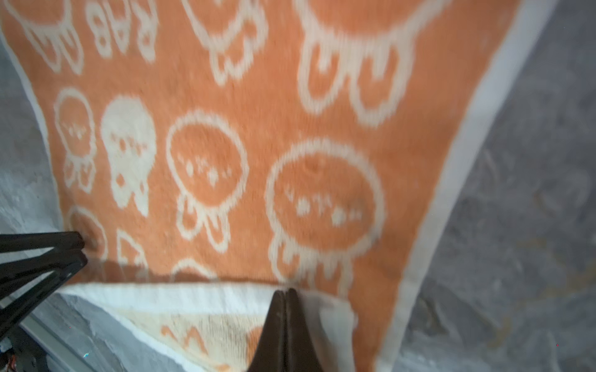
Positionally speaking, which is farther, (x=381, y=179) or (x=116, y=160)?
(x=116, y=160)

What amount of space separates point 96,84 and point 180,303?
0.13 m

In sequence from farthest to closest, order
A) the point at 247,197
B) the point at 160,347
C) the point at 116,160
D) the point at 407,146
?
the point at 160,347 → the point at 116,160 → the point at 247,197 → the point at 407,146

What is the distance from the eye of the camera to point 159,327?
147 millimetres

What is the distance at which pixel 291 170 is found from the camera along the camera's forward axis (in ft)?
0.28

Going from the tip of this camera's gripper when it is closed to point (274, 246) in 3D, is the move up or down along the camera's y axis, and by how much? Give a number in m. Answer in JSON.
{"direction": "up", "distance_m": 0.023}

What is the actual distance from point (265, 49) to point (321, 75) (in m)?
0.03

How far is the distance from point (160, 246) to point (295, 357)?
10.6cm

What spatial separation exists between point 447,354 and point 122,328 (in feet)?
0.78

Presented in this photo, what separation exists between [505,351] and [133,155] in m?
0.19

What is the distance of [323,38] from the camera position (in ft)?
0.24

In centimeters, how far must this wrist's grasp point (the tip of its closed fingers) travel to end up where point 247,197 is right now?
4.7

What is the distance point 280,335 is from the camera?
0.224 feet

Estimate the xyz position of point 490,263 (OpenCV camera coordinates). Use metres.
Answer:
(0.072, 0.027, 0.073)

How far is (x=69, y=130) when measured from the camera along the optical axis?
0.14 meters

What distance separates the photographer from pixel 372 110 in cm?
7.2

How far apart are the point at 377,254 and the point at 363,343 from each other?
0.131 ft

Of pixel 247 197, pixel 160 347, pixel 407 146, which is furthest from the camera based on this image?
pixel 160 347

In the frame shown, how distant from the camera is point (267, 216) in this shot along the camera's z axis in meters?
0.09

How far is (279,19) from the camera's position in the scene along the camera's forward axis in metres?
0.08

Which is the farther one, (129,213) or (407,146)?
(129,213)

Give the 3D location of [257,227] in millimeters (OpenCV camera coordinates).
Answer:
(-13, 20, 98)

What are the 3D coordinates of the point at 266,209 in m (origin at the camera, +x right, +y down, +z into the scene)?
(-0.008, 0.011, 0.094)

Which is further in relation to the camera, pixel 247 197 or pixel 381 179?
pixel 247 197

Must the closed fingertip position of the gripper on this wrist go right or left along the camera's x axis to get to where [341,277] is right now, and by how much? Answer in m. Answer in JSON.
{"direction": "right", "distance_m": 0.025}

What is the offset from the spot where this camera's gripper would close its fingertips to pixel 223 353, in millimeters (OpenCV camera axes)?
(-36, 46, 31)

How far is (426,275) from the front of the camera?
3.20 inches
